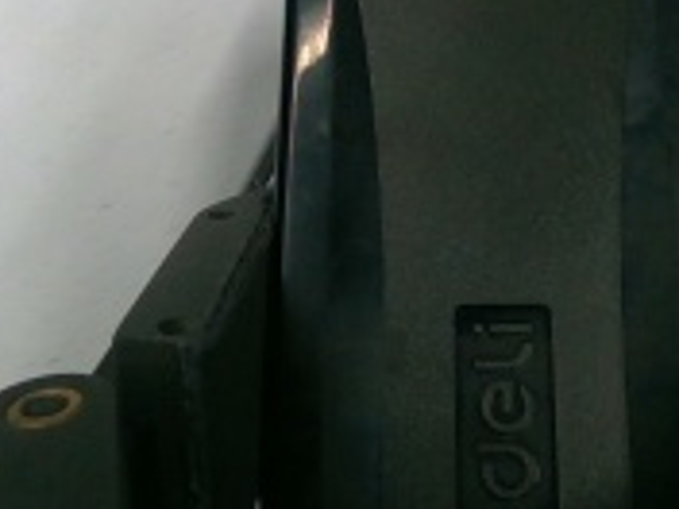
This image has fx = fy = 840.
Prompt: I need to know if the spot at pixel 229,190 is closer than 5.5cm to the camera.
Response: No

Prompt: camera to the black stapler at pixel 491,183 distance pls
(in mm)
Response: 83mm

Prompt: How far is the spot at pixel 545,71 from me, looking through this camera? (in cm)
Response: 8.5cm

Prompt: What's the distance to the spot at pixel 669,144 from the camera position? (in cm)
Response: 8.2cm

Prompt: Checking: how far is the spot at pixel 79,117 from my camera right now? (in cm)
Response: 14.2cm

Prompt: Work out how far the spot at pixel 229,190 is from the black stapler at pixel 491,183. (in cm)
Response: 6.1cm

